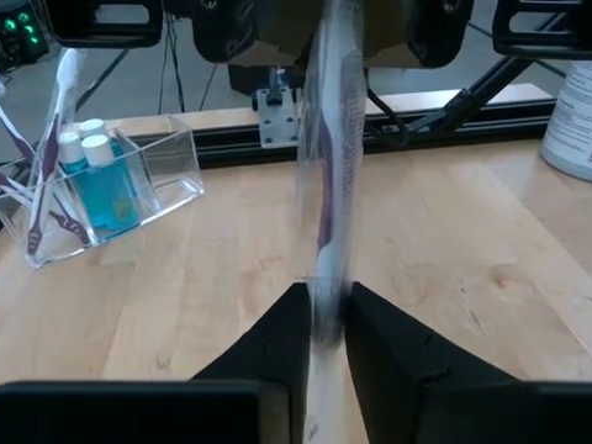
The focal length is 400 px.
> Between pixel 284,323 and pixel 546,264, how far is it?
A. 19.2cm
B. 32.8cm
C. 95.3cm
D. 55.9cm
B
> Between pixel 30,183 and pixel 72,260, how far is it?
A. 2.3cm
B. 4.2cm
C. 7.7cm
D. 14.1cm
C
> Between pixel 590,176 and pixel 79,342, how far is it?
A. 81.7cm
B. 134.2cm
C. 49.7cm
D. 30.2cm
C
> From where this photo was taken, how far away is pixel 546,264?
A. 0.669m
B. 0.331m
B
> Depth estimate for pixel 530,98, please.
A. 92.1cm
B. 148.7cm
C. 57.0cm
C
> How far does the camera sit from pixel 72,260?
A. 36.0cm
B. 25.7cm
A
